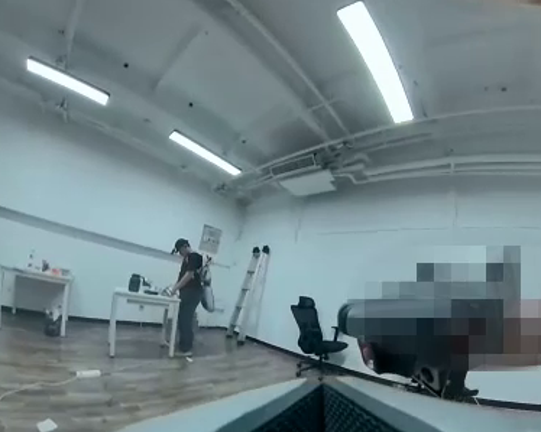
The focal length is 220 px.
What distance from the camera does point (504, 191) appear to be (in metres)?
1.88

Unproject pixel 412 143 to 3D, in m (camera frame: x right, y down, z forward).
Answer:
(1.954, -1.141, 2.746)

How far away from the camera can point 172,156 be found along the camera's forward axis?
4649 mm

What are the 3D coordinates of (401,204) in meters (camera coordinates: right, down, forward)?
(1.911, -0.250, 2.916)

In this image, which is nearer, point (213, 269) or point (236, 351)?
point (236, 351)

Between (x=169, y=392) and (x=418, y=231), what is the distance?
3.52m

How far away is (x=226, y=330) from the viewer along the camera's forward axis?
15.799 ft

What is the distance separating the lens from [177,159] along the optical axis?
4.71 m

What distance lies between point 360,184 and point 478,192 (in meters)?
1.85

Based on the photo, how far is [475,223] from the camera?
204.3 cm

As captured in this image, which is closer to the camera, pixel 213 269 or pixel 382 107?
pixel 382 107

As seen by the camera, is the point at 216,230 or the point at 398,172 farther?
the point at 216,230

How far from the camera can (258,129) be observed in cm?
372.1

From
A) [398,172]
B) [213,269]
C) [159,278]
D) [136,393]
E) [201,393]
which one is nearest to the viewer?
[136,393]

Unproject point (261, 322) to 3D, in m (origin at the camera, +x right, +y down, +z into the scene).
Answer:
(-0.250, 2.124, 4.054)

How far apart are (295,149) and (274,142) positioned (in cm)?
39.9

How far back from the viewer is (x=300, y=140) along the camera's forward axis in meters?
3.72

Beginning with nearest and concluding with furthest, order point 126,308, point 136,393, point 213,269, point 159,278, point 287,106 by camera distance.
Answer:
point 136,393
point 287,106
point 126,308
point 159,278
point 213,269

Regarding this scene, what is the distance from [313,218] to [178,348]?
10.388ft

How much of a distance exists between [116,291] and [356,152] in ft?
11.99

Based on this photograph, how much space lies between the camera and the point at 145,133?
4087 mm

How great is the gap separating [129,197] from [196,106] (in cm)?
216.3

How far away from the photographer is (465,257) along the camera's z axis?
6.521 feet
